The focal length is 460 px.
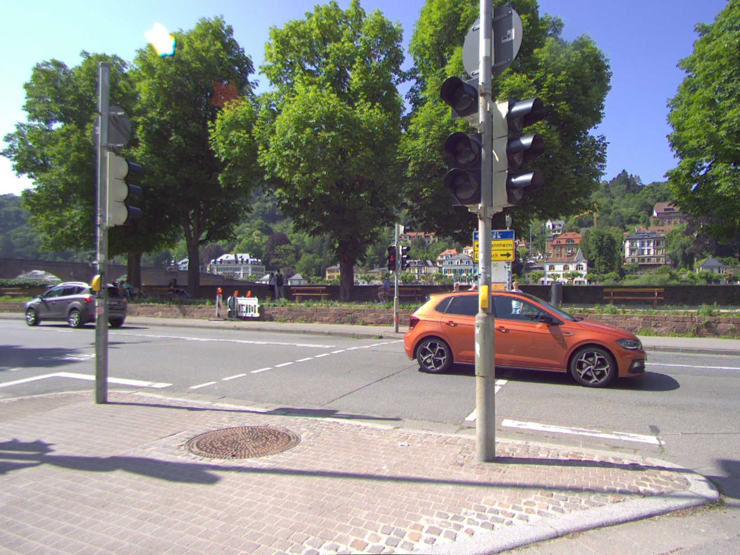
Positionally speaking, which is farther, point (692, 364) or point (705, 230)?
point (705, 230)

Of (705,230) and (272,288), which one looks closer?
(705,230)

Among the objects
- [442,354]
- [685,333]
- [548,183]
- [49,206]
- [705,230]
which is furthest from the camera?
[49,206]

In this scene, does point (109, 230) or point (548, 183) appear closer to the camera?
point (548, 183)

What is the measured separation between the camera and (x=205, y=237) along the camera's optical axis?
1245 inches

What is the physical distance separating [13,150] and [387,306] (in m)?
30.7

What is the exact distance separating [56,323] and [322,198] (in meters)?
12.2

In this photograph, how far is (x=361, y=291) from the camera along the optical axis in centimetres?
2825

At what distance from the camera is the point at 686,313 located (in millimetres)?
14229

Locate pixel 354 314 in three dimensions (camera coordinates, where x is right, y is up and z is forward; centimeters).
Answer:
(-65, -151, 1909)

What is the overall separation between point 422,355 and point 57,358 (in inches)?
294

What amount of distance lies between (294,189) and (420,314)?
14388 millimetres

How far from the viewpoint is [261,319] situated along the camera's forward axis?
1981 centimetres

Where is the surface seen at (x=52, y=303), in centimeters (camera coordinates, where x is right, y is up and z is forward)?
(-1207, -95, 1778)

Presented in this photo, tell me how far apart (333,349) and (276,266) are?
1726 centimetres

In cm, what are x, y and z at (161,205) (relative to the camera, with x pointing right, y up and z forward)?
(-1450, 481, 3223)

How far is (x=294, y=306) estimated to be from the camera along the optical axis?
802 inches

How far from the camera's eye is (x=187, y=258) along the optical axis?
30156 mm

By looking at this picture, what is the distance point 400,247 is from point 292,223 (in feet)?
43.6

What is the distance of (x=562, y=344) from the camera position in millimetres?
7235

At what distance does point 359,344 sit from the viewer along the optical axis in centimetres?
1165

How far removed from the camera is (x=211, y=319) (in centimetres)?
1999

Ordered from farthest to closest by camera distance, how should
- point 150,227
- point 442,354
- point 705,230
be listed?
point 150,227
point 705,230
point 442,354
